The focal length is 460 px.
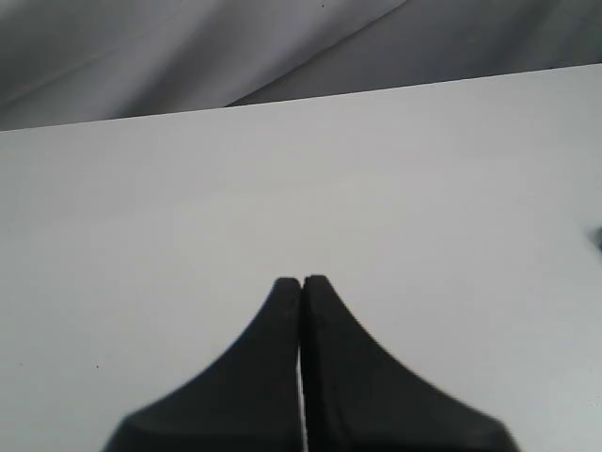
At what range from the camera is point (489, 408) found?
0.278 meters

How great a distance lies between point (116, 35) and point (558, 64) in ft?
2.977

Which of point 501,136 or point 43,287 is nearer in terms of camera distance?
point 43,287

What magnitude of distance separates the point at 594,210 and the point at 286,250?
272 mm

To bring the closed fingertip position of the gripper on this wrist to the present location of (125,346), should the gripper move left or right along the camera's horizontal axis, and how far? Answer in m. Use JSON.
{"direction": "left", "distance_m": 0.129}

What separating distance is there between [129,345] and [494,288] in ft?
0.899

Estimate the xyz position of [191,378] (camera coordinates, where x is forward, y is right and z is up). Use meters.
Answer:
(0.315, -0.073, -0.117)

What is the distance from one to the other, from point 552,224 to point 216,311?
29.1 centimetres

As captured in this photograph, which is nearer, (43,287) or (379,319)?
(379,319)

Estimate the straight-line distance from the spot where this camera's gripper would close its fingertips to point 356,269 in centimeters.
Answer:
26.8

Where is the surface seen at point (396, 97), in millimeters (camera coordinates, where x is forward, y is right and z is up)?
(646, 135, 150)

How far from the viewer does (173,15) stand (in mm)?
819

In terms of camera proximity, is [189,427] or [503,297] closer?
[189,427]

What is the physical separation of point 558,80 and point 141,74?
68.9cm

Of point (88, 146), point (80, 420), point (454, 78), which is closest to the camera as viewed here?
point (80, 420)

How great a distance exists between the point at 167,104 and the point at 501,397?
798 mm

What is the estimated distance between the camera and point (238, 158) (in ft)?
1.813

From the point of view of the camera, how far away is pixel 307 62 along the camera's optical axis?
0.925 m

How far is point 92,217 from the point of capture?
48.2cm

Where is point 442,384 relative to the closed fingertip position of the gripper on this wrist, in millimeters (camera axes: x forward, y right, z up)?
(174, 88, -81)

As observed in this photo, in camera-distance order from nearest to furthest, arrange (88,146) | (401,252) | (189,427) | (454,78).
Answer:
(189,427) → (401,252) → (88,146) → (454,78)

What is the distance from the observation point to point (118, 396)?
310 millimetres

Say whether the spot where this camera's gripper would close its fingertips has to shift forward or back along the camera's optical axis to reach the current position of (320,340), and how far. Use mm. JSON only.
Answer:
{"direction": "back", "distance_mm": 35}

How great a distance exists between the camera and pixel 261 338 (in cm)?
8.4

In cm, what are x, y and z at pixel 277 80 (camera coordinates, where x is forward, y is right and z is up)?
(93.6, -4.3, 25.1)

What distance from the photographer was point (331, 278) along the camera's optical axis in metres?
0.379

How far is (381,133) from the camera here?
568 mm
